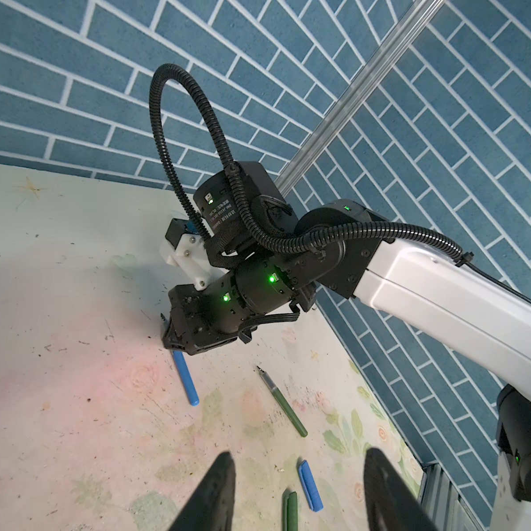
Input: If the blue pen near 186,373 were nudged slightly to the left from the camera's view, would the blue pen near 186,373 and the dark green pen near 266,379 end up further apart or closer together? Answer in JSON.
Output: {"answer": "further apart"}
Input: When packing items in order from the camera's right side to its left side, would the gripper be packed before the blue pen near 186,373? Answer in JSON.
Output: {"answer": "yes"}
